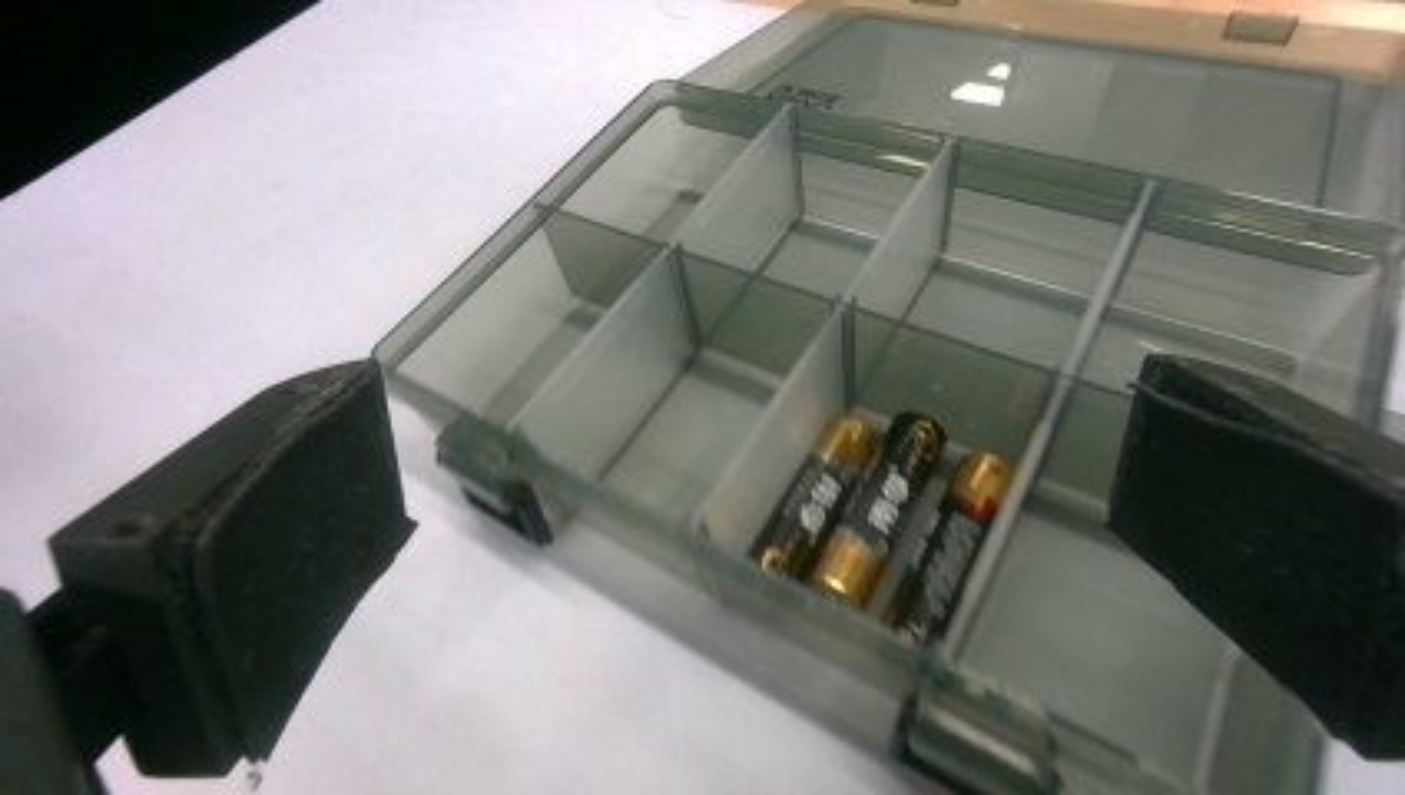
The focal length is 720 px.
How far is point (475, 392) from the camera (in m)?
0.215
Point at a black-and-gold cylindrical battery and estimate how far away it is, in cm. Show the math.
Position in the image: (866, 538)
Edge pixels: (856, 494), (906, 520)
Size in the image = sqrt((906 - 856)^2 + (520 - 494)^2) = 56 px
Real size ≈ 1.2 cm
Depth = focal length * real size / size in the image = 720 * 1.2 / 56 = 15.4 cm
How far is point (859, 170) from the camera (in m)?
0.227
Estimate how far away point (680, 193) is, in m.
0.256
